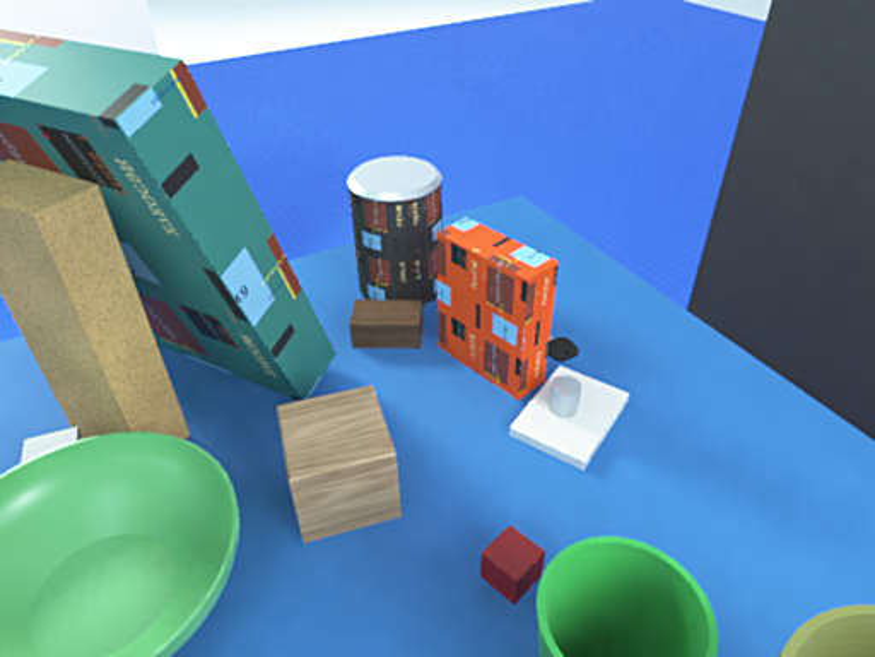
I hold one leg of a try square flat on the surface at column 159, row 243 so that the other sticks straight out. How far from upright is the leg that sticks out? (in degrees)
approx. 72 degrees
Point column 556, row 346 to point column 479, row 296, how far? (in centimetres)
approx. 9.7 centimeters
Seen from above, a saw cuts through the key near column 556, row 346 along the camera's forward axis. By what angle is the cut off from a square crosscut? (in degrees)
approx. 61 degrees
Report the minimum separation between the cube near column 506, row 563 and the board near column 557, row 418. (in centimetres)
approx. 7.6 centimeters
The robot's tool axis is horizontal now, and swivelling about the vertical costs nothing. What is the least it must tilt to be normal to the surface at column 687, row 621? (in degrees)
approx. 6 degrees
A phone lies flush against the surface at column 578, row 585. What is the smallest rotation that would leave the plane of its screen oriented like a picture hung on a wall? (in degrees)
approx. 6 degrees
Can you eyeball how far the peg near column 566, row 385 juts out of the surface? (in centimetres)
approx. 2.1 centimeters
